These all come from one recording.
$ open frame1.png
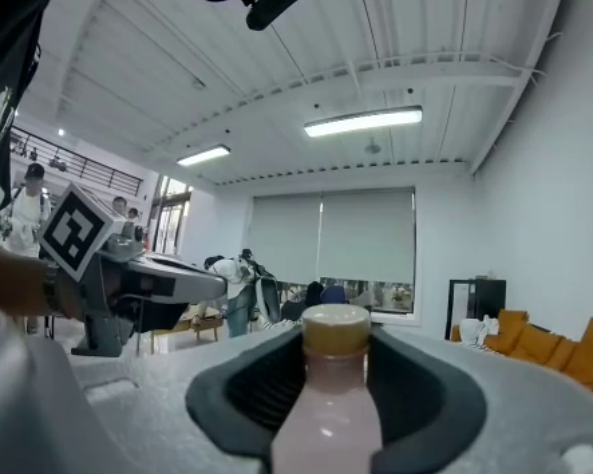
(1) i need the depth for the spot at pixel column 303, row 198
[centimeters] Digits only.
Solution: 427
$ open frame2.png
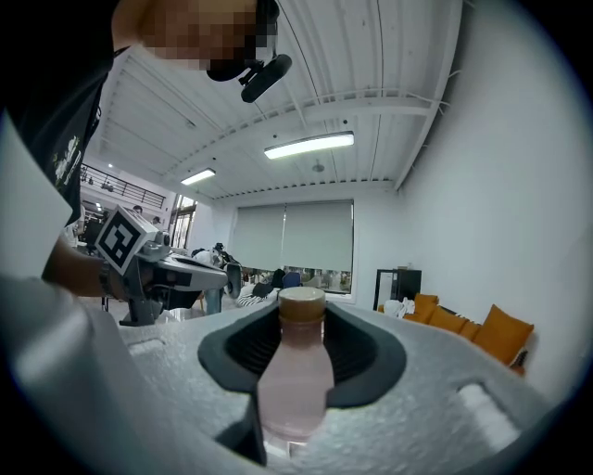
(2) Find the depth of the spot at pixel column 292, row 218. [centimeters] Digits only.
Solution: 376
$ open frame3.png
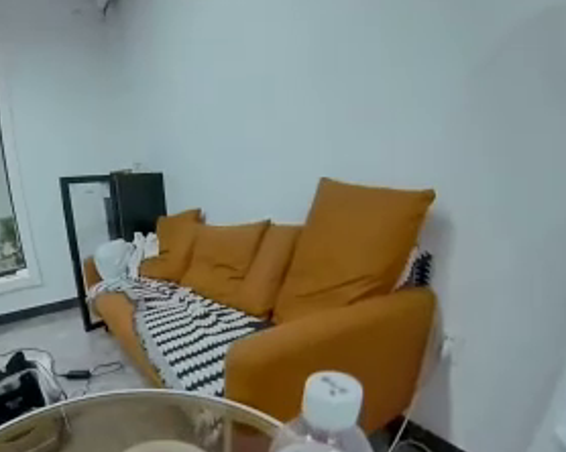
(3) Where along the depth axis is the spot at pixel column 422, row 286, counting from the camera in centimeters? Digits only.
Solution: 96
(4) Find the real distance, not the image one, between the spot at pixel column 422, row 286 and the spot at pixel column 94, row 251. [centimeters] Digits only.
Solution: 190
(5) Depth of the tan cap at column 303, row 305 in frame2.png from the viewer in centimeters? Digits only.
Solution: 9
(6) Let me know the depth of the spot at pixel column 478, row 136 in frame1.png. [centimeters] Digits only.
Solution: 188
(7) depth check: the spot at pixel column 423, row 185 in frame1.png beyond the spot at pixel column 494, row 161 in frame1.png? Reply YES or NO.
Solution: YES
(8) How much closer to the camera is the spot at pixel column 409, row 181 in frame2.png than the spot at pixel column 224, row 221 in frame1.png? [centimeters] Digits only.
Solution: 285
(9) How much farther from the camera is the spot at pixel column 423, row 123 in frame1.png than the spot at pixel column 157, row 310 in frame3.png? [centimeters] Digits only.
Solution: 86
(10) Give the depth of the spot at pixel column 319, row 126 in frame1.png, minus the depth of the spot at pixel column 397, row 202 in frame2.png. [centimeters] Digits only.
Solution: -80
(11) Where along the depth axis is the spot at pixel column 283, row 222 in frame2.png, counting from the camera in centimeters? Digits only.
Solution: 383
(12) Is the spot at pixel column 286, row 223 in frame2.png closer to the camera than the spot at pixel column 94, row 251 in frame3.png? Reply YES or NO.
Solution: NO
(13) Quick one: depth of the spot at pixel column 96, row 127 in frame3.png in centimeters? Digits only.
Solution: 254
